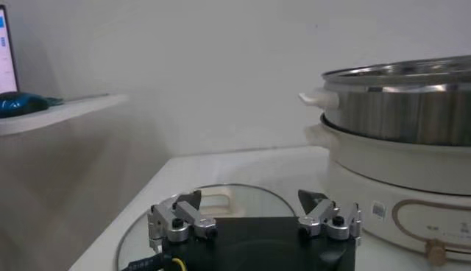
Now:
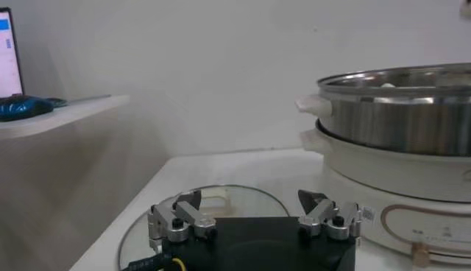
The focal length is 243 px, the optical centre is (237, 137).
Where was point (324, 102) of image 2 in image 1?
[330, 94]
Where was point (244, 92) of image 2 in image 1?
[245, 89]
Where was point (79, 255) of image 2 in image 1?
[78, 257]
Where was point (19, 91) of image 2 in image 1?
[14, 89]
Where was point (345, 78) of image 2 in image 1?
[351, 72]
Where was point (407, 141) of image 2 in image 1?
[418, 131]
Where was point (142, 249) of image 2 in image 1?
[142, 249]
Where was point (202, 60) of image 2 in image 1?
[201, 56]
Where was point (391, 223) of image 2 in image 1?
[404, 219]
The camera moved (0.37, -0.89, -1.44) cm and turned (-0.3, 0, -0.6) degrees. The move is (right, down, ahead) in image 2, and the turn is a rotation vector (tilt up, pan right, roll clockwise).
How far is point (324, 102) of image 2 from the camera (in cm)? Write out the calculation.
In image 1: (330, 94)
Lens distortion: small
Corrected for the turn = (330, 94) rotated by (0.3, 0, 0.6) degrees = (331, 94)
Parallax in y = 94 - 102 = -8 px, too small to triangulate
Depth by eye ≈ 34.2 cm
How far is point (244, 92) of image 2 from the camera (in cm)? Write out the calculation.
In image 1: (245, 89)
Lens distortion: small
Corrected for the turn = (245, 89) rotated by (0.3, 0, 0.6) degrees = (246, 88)
Parallax in y = 88 - 92 = -4 px, too small to triangulate
Depth by eye ≈ 69.5 cm
